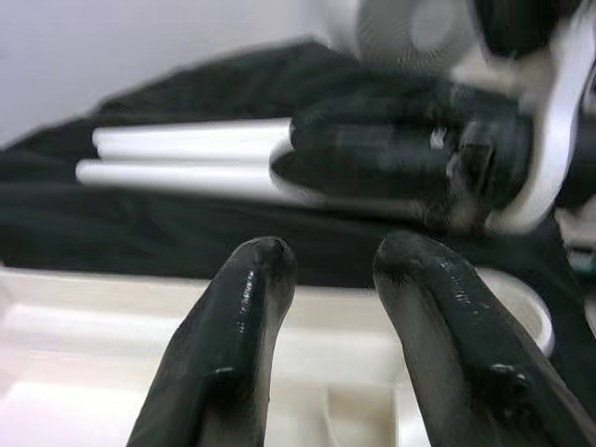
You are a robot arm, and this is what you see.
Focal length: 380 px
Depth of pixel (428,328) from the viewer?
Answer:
I'd say 2.7 in.
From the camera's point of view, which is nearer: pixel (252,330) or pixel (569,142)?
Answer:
Pixel (252,330) is nearer the lens.
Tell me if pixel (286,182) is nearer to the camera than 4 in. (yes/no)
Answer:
no
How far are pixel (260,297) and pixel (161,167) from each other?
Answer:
Around 14.0 in, point to point.
